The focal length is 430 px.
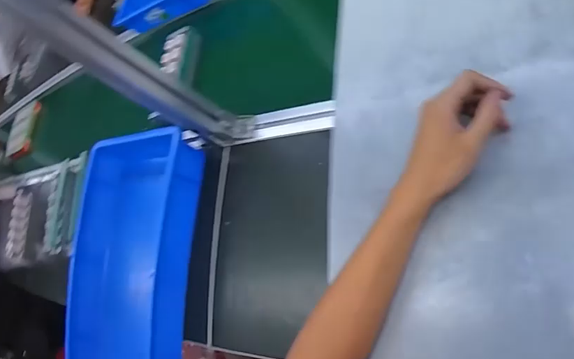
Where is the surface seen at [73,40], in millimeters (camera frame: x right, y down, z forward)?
(-279, -159, 470)

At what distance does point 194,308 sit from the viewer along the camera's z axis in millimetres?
601

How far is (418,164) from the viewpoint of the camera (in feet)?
1.24

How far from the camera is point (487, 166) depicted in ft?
1.27

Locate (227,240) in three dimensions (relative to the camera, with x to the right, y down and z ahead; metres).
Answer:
(-0.087, 0.086, 0.608)

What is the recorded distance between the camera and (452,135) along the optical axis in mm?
362

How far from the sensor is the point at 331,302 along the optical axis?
38.5 centimetres

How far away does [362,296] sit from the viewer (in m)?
0.38

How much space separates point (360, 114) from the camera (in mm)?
502

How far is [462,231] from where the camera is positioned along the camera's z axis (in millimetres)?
384

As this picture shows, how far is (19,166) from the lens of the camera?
1396 mm

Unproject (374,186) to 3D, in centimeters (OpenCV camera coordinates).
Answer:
(9.5, 0.7, 46.1)
